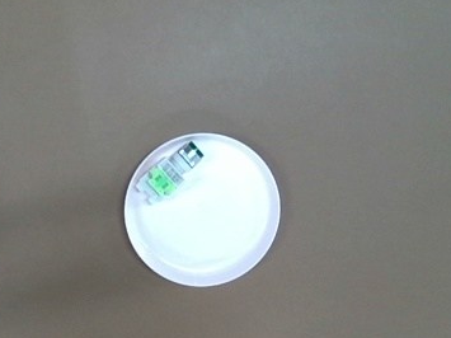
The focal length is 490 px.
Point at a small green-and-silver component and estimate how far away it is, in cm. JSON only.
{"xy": [161, 179], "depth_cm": 56.0}
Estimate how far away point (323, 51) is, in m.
0.56
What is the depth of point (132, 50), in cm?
55.9
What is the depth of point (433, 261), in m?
0.62
